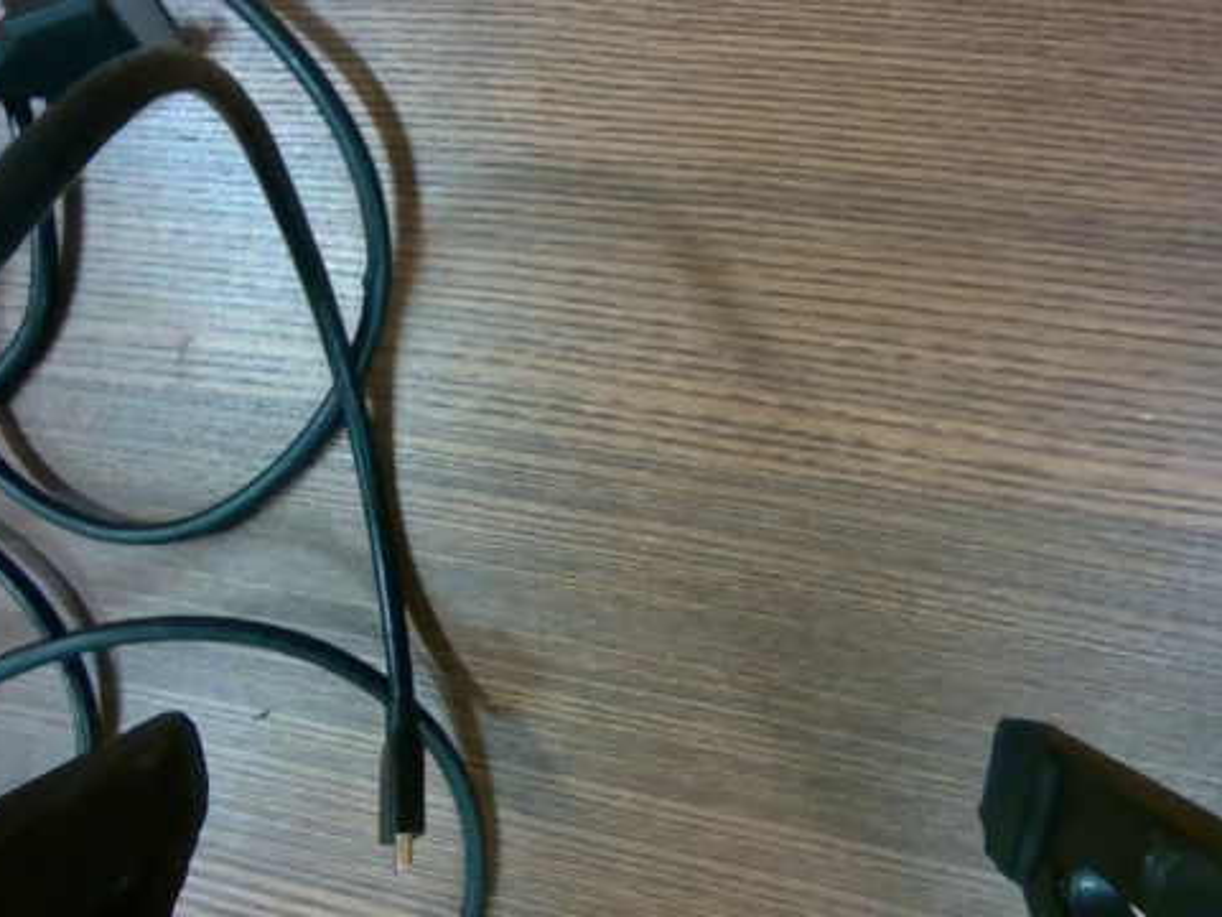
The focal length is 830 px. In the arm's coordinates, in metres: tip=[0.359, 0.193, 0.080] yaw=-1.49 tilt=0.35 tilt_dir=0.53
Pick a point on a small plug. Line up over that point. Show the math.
Small plug: pixel (406, 821)
Where the gripper would land: (672, 567)
Error right in the image ≈ -0.057 m
Error up in the image ≈ -0.057 m
Image right, in the arm's axes = (cos(yaw), sin(yaw)) = (cos(-1.49), sin(-1.49)) = (0.081, -0.997)
Image up, in the arm's axes = (-sin(yaw), cos(yaw)) = (0.997, 0.081)
Move = error right × image right + error up × image up = -0.057 × (0.081, -0.997) + (-0.057) × (0.997, 0.081) = (-0.061, 0.052) m
Goal = tip + move = (0.359, 0.193) + (-0.061, 0.052) = (0.298, 0.245) m
Distance to move = √((-0.061)² + 0.052²) = 0.080 m
Lined up to begin with (within 0.02 m)? 0.080 ≥ 0.02, so no
